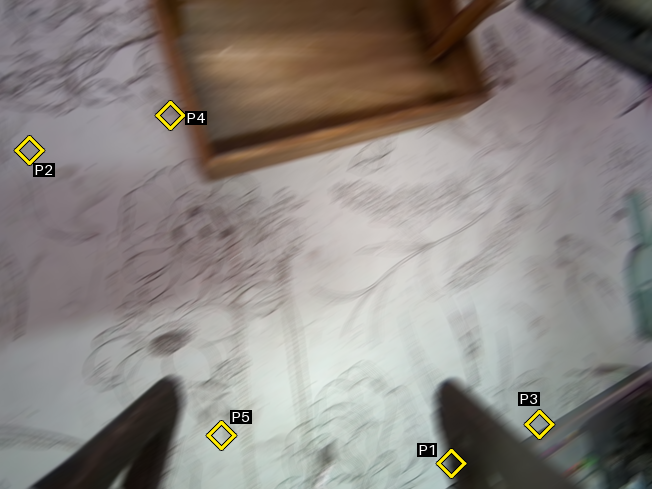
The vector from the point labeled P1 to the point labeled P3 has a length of 0.327 metres.
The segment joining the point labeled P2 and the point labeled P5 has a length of 0.233 metres.
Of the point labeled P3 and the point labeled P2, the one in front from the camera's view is the point labeled P2.
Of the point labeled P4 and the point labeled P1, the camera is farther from the point labeled P4.
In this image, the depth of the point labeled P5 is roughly 0.203 metres.
